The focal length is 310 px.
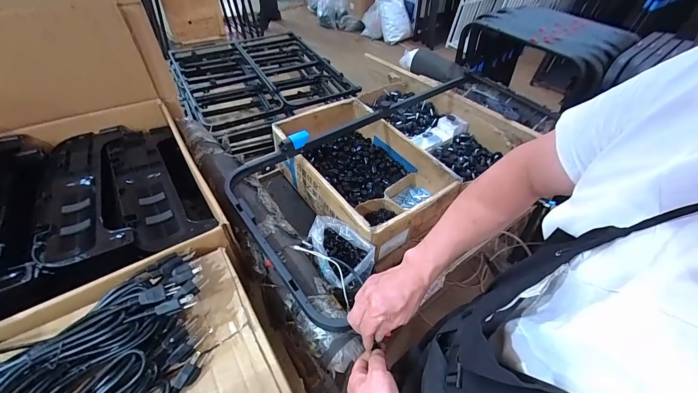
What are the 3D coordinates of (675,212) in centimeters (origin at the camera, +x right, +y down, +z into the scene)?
(22.8, 1.1, 21.8)

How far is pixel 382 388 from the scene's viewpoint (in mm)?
436

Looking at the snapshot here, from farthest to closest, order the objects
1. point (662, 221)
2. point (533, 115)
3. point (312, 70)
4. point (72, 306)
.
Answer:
1. point (312, 70)
2. point (533, 115)
3. point (72, 306)
4. point (662, 221)

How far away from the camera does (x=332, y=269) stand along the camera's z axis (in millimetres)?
692

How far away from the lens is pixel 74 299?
0.514 metres

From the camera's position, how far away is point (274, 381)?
1.533ft

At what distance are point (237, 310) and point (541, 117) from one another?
1101 millimetres

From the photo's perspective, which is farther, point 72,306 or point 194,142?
point 194,142

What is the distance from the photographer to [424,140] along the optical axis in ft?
3.766

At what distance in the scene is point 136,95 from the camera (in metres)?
0.894

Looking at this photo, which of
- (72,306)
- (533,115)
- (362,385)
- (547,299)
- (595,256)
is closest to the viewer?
(595,256)

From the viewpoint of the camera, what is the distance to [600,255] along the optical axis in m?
0.262

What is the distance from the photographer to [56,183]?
2.436 feet

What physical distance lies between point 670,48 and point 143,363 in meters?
1.617

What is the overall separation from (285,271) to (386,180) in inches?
21.59

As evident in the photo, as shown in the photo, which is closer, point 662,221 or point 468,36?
point 662,221

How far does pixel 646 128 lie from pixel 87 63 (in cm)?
109.3

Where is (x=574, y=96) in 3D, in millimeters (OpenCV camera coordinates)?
(741, -330, 1027)

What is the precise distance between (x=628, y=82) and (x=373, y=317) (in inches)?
16.65

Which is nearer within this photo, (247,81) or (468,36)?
(468,36)

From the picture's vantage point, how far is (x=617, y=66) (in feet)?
3.122

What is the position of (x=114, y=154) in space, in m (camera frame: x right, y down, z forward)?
(-0.635, -0.115, 0.847)

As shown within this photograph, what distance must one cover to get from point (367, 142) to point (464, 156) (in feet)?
1.128
